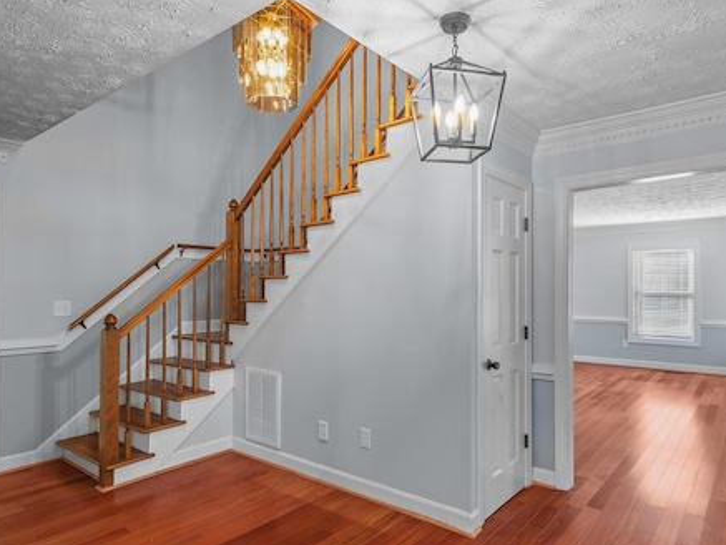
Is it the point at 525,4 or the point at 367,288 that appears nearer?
the point at 525,4

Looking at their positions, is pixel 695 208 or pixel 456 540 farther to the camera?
pixel 695 208

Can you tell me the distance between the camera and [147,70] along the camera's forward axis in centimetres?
241

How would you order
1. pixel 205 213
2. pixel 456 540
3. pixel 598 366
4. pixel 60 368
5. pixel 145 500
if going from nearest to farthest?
1. pixel 456 540
2. pixel 145 500
3. pixel 60 368
4. pixel 205 213
5. pixel 598 366

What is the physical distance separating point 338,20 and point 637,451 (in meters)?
3.99

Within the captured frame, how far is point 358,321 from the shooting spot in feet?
10.6

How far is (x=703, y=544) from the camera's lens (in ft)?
8.37

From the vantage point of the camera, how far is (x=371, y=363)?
3.14 metres

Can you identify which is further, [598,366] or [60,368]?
[598,366]

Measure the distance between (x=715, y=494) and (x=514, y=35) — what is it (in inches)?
124

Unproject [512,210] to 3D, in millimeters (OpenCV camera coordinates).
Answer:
(980, -403, 3213)

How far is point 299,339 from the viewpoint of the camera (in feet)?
11.8

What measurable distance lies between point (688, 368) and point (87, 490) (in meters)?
8.20

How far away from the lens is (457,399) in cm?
276

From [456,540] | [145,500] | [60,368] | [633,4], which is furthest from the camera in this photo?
[60,368]

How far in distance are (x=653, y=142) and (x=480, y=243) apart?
4.24ft

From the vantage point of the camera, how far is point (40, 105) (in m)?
2.90

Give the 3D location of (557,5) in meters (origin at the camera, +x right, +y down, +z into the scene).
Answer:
(0.75, -1.02, 1.90)

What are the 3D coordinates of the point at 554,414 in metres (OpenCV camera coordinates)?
(1.31, 0.97, 3.32)

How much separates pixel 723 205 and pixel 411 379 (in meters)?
5.84

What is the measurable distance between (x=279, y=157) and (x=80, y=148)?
1669mm

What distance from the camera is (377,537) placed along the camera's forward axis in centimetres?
264

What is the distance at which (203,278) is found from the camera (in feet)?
16.0
